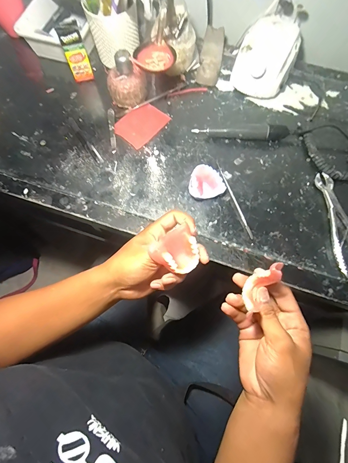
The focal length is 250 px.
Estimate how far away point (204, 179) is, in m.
0.440
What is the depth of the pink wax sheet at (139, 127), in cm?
50.8
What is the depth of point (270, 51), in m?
0.470
